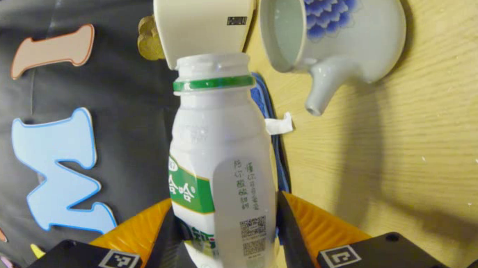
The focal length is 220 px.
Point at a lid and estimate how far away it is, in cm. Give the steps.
Position in the image: (207, 70)
Edges: (179, 74), (247, 68)
Span in the image = √((247 − 179)² + (74 − 68)²) = 68 px
Actual span ≈ 3.0 cm
Distance from the camera = focal length × actual span ÷ span in the image = 220 × 3.0 ÷ 68 = 9.7 cm
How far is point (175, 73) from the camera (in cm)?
48.5
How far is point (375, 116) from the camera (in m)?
0.138
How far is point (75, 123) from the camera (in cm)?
41.8
